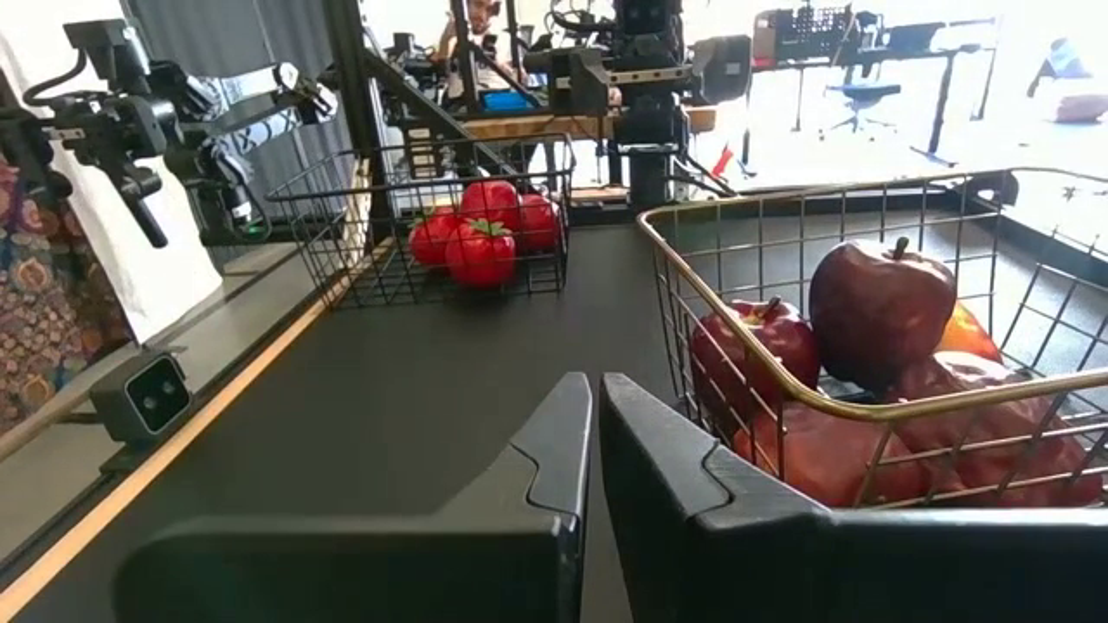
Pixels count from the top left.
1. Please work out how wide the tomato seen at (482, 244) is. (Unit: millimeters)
70 millimeters
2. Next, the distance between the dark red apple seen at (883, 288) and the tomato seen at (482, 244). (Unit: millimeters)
367 millimeters
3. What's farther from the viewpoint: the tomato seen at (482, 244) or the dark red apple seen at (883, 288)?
the tomato
